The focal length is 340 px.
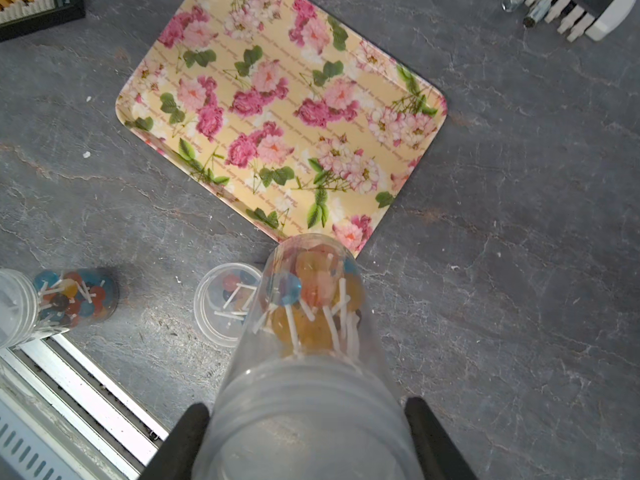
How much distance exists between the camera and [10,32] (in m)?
0.350

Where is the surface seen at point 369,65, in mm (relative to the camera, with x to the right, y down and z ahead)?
(52, -175, 365)

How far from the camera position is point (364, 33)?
370mm

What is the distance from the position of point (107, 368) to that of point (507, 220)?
44.1 cm

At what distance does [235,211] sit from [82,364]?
0.727 feet

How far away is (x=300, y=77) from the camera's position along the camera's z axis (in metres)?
0.359

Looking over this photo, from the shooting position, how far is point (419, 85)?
13.94 inches

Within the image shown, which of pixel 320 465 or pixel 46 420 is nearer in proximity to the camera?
pixel 320 465

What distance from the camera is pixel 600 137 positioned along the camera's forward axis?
37.1cm

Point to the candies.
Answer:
(314, 292)

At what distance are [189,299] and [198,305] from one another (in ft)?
0.422

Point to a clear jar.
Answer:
[309, 364]

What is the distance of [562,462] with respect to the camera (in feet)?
1.133

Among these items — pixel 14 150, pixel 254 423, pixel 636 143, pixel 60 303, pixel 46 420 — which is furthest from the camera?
pixel 636 143

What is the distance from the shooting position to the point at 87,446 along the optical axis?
329mm

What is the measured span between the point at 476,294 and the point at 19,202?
1.633 ft

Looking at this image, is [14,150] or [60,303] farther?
[14,150]

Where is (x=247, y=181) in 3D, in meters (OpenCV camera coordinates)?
(-0.078, -0.058, 0.351)

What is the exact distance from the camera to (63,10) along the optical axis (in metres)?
0.348
